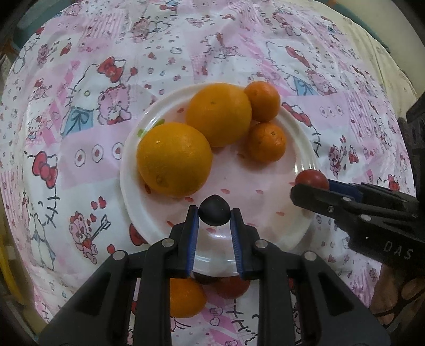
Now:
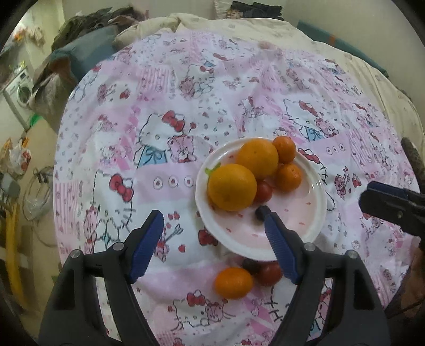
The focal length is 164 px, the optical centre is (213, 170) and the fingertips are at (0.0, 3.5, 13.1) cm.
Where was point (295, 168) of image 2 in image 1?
[277, 130]
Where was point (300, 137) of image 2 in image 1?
[285, 88]
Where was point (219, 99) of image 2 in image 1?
[175, 37]
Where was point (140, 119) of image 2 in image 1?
[75, 75]
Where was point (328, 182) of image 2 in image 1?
[321, 154]
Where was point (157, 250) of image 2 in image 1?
[85, 251]
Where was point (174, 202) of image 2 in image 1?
[98, 183]
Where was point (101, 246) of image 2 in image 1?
[35, 247]
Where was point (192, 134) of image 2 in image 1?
[130, 83]
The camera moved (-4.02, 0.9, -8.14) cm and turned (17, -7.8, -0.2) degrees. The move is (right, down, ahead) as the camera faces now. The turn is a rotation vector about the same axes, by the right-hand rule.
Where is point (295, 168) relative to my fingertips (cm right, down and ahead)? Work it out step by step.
In image 1: (277, 130)
Lens distortion: too large to triangulate
Depth by eye ~ 23.1 cm
Right of the camera ~ 12.7 cm
Down from the camera ~ -0.3 cm
From the fingertips = (right, down, depth) - fingertips = (12.7, -0.3, 23.1) - (0.0, 3.5, 13.1) = (12.7, -3.8, 10.0) cm
Is that point where the fingertips would close? no
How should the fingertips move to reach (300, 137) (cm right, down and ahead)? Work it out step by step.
In image 1: (285, 88)
Lens distortion: too large to triangulate
Depth by eye ~ 29.5 cm
Right of the camera ~ 17.6 cm
Down from the camera ~ -6.7 cm
From the fingertips = (right, down, depth) - fingertips = (17.6, -6.7, 29.5) - (0.0, 3.5, 13.1) = (17.6, -10.2, 16.4) cm
Is that point where the fingertips would close? no
